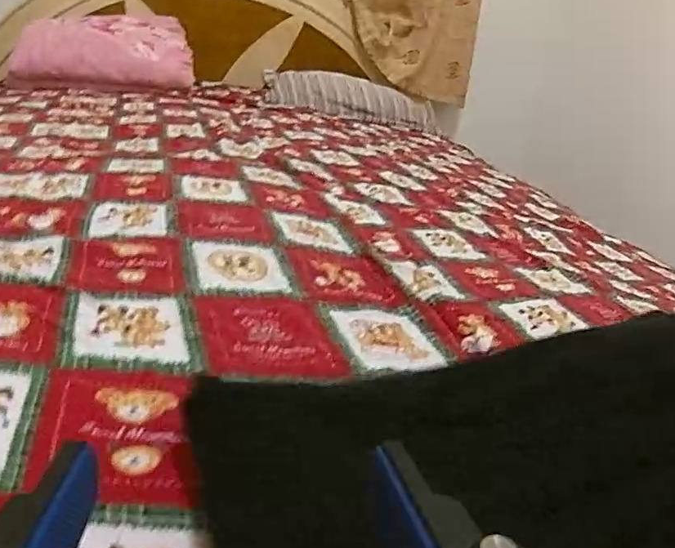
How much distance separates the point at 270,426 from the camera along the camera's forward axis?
0.23 meters

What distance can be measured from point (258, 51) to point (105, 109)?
804 millimetres

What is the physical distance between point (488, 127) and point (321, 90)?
2.813ft

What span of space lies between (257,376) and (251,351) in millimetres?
25

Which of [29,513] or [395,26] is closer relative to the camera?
[29,513]

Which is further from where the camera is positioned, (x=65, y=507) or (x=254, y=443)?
(x=254, y=443)

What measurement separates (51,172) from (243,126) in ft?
1.68

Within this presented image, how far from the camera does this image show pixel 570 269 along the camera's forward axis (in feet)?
1.98

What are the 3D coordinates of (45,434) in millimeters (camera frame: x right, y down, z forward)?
(-130, 72, 189)

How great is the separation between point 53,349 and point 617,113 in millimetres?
2036

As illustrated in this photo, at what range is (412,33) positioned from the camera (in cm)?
174.1

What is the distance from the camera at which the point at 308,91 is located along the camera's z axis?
57.95 inches

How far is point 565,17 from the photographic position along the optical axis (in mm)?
1757

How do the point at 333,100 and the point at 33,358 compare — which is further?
the point at 333,100

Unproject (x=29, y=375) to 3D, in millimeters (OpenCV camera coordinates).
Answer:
(-158, 51, 220)

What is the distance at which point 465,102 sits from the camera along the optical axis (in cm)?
193.2

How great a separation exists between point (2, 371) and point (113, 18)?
139.4cm

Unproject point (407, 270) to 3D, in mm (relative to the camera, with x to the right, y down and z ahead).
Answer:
(65, -4, 462)

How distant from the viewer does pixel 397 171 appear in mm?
865

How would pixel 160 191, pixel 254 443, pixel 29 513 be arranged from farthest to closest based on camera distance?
pixel 160 191 → pixel 254 443 → pixel 29 513

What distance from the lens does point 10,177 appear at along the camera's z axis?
1.555ft

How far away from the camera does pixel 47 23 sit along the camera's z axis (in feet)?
3.68

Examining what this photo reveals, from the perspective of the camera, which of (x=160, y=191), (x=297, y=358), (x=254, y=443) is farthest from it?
(x=160, y=191)
